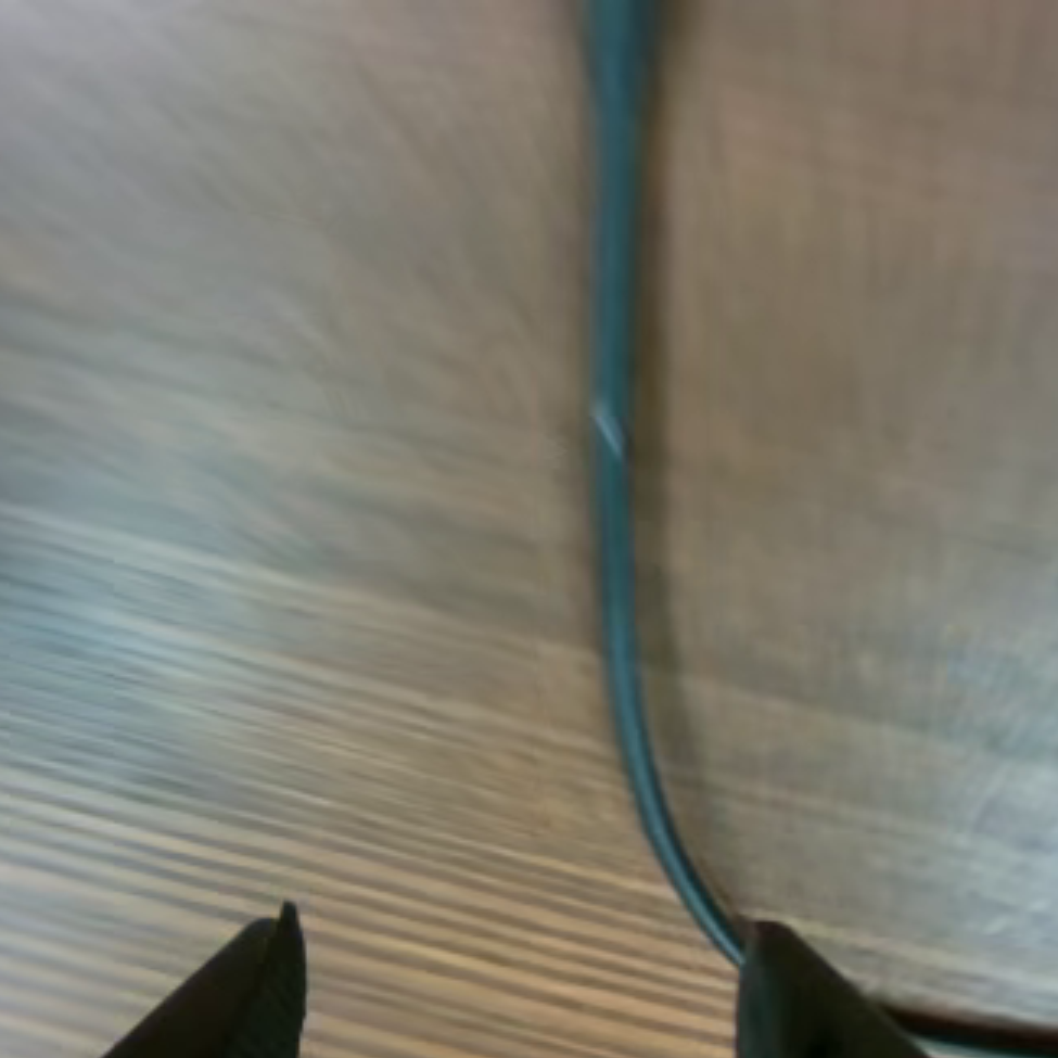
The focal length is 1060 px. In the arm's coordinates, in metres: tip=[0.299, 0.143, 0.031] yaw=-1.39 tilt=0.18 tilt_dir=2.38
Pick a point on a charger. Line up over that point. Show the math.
Charger: at (613, 587)
Going straight down, the gripper lands at: (572, 694)
Error right in the image ≈ 0.004 m
Error up in the image ≈ 0.016 m
Image right, in the arm's axes = (cos(yaw), sin(yaw)) = (cos(-1.39), sin(-1.39)) = (0.180, -0.984)
Image up, in the arm's axes = (-sin(yaw), cos(yaw)) = (0.984, 0.180)
Move = error right * image right + error up * image up = 0.004 * (0.180, -0.984) + 0.016 * (0.984, 0.180) = (0.016, -0.001) m
New position = tip + move = (0.299, 0.143) + (0.016, -0.001) = (0.315, 0.142) m
Distance to move = sqrt(0.016^2 + (-0.001)^2) = 0.016 m
Lined up already (within 0.02 m)? 0.016 < 0.02, so yes
